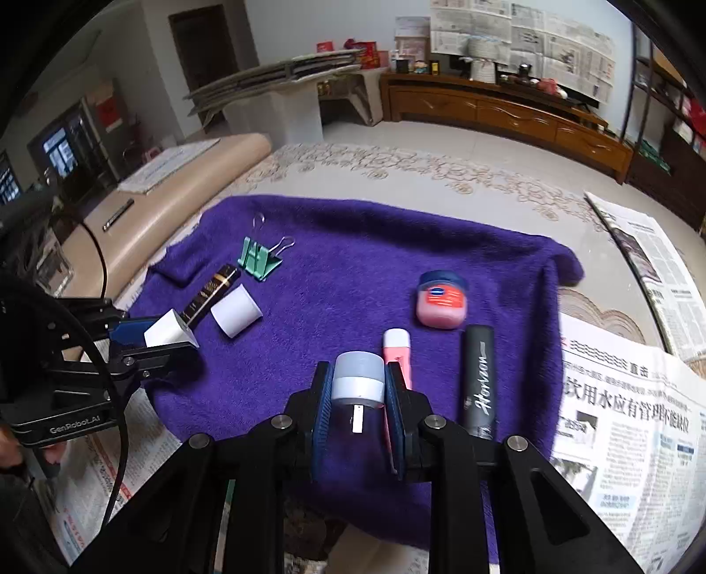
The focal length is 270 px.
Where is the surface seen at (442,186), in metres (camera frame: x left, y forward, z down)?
(-0.102, 0.298, -0.140)

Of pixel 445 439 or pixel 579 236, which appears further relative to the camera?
pixel 579 236

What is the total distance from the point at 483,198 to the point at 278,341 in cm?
26.9

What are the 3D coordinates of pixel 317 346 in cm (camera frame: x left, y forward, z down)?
(2.8, 18.4, 3.1)

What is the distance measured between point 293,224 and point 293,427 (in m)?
0.220

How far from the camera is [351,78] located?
143.7cm

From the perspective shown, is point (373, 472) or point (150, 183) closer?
point (373, 472)

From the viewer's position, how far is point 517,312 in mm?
176

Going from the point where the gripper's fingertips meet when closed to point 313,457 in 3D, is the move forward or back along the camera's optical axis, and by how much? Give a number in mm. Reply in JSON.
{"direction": "back", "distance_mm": 58}

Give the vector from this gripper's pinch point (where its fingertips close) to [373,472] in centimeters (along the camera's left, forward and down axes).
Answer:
(-0.7, 0.1, 5.9)

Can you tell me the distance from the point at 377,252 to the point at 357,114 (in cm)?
211.3

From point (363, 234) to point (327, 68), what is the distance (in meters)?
1.374

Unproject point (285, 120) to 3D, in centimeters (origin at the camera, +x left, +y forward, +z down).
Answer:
(37.7, 114.6, -93.6)

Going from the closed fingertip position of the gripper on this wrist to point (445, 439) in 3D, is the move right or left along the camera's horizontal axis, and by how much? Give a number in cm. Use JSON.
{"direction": "right", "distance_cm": 2.4}

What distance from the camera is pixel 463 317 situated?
168 mm

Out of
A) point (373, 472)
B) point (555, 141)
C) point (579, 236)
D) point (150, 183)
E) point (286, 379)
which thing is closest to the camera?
point (373, 472)

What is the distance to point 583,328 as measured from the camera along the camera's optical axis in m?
0.166

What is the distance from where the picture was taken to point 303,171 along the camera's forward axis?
1.204ft

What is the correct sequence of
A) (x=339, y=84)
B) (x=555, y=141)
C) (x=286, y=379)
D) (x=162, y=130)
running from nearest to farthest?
1. (x=286, y=379)
2. (x=555, y=141)
3. (x=339, y=84)
4. (x=162, y=130)

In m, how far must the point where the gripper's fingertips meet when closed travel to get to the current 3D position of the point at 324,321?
0.075

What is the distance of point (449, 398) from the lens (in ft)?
0.494

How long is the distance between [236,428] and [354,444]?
0.257 ft

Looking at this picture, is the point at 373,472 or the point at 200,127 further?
the point at 200,127

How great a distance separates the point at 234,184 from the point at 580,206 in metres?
0.523

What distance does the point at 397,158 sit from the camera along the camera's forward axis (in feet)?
1.177

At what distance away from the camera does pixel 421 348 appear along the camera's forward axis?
0.571ft

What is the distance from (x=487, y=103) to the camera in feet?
4.125
